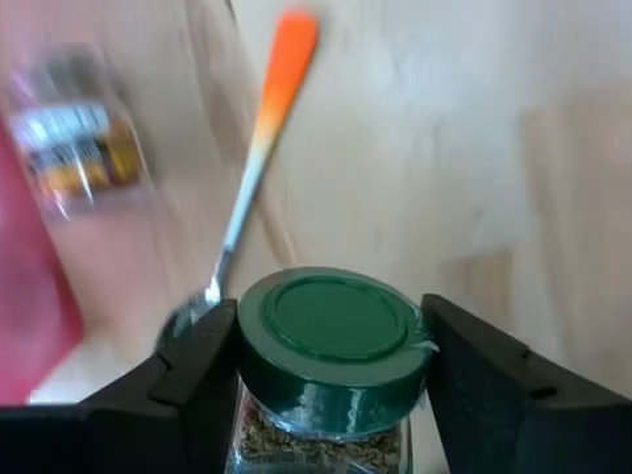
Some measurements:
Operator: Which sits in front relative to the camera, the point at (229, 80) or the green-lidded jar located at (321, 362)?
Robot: the green-lidded jar located at (321, 362)
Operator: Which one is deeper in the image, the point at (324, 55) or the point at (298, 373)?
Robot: the point at (324, 55)
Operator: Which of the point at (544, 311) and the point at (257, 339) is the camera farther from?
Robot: the point at (544, 311)
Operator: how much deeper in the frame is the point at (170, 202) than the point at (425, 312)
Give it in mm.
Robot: ~81 mm
